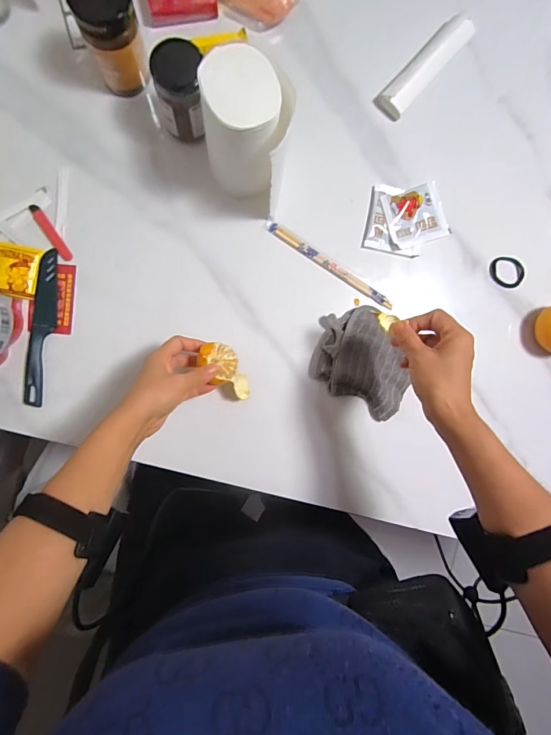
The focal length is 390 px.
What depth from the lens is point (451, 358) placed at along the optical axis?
0.366m

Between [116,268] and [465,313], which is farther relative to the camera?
[465,313]

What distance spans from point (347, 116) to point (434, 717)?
0.616 meters

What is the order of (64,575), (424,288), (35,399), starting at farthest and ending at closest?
(424,288) > (35,399) > (64,575)

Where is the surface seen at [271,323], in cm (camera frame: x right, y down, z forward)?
(-0.5, -5.9, 52.8)

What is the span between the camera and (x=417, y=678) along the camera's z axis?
183mm

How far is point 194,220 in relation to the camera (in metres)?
0.514

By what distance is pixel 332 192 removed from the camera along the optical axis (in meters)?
0.536

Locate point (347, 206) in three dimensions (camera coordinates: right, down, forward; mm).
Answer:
(99, -221, 537)

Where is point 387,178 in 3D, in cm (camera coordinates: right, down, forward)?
(15.5, -26.2, 54.5)

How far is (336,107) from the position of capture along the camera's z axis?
533mm

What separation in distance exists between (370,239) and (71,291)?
15.74 inches

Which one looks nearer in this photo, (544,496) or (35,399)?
(544,496)

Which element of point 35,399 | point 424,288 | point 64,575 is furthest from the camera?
point 424,288

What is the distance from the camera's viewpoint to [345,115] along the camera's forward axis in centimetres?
53.7

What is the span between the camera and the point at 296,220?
1.741 ft

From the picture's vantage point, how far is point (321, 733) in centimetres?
15.3

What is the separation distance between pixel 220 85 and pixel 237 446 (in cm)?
40.0

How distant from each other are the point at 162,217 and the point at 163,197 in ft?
0.085

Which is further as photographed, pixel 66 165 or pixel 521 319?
pixel 521 319

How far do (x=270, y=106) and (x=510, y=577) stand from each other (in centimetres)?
46.7

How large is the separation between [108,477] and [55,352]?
0.233m

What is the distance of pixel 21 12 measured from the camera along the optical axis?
0.501 metres
